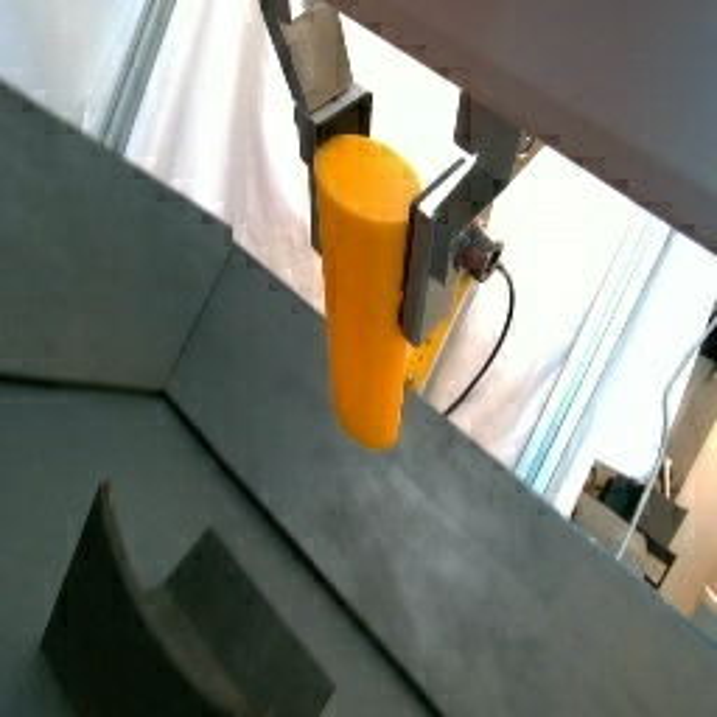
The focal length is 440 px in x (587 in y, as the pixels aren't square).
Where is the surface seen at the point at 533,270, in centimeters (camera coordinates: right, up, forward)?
(24.2, 9.0, 57.6)

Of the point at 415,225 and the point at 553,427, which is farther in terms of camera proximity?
the point at 553,427

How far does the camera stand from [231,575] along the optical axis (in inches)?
11.62

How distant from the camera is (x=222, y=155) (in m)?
0.787

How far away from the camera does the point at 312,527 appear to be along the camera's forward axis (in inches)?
16.93

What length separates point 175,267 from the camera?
54.7cm

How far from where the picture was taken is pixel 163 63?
0.877 m

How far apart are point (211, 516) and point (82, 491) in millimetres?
107

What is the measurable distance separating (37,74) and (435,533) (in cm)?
97.6

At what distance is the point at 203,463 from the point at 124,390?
10.5 centimetres

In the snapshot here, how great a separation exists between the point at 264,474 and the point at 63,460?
0.601ft

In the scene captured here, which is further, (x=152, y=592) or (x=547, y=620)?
(x=547, y=620)

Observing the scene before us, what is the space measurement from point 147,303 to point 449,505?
0.376 m

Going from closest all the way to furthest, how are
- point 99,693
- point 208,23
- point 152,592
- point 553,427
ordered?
point 99,693
point 152,592
point 553,427
point 208,23

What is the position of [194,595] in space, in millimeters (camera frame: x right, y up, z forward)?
(-103, -116, 289)

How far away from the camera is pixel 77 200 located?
1.445ft

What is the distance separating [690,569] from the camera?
2038 millimetres

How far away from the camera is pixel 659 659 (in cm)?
38.4

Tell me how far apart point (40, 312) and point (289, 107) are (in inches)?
18.92

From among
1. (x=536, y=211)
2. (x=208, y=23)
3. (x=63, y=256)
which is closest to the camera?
(x=63, y=256)

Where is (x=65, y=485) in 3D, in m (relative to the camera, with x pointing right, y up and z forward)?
(-0.209, -0.069, 0.319)

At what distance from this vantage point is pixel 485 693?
0.362 m

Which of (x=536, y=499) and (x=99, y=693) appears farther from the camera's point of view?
(x=536, y=499)
